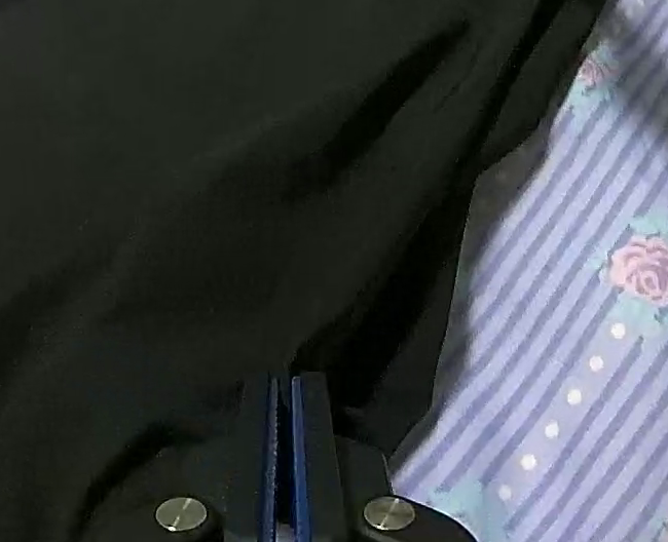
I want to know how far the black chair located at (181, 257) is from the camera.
Not in frame
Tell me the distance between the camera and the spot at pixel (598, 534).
4.5 in
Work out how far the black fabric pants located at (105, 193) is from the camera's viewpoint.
6.4 in
